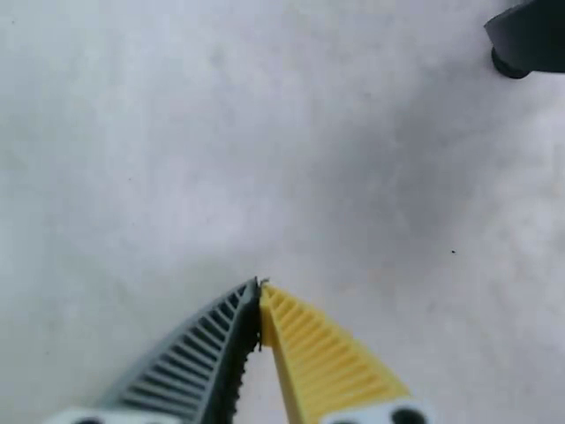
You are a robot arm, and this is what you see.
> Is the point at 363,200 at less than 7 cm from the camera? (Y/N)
N
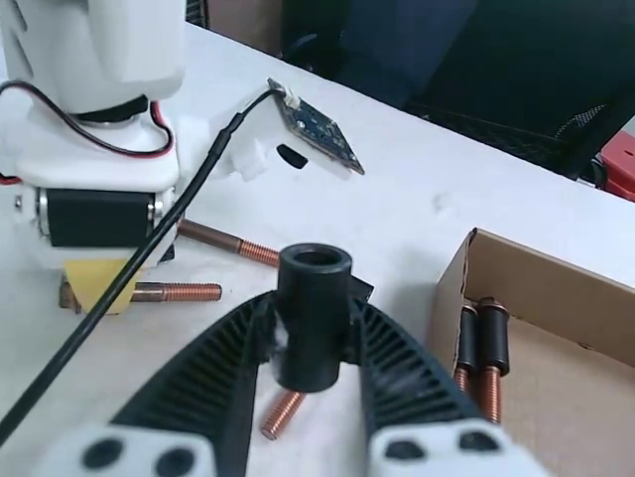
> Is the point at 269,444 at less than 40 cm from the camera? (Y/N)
Y
